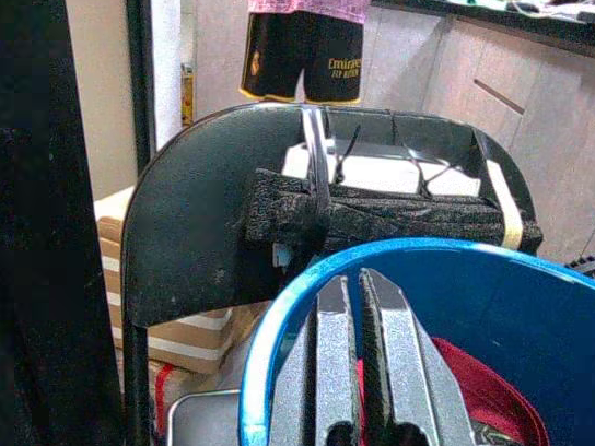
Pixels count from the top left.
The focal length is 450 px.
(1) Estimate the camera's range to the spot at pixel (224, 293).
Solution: 15.2 inches
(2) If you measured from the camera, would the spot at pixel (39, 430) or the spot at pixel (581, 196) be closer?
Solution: the spot at pixel (39, 430)
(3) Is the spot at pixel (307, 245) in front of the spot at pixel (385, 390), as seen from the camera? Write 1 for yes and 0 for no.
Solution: 0
